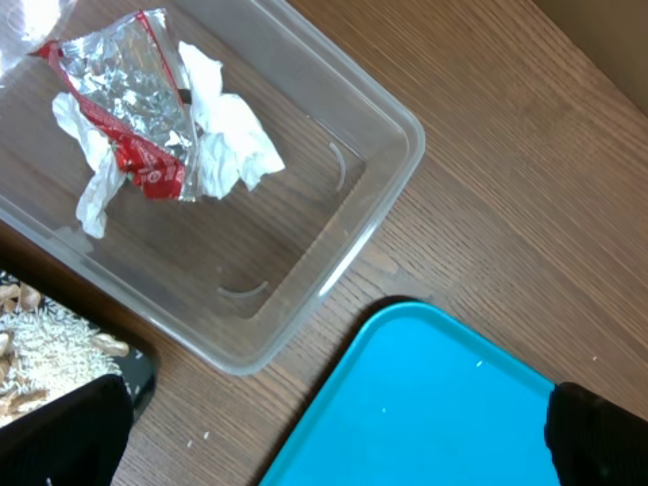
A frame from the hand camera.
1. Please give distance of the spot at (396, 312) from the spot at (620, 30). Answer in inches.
Straight line: 11.6 inches.
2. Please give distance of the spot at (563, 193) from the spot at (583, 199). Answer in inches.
Straight line: 0.8 inches.
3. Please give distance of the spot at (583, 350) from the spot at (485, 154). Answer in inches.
Straight line: 7.8 inches.
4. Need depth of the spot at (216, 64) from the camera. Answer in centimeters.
The depth is 29.8 centimeters.
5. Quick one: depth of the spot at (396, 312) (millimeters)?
That's 352 millimeters.
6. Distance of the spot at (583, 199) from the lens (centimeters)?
It's about 38.3 centimeters away.
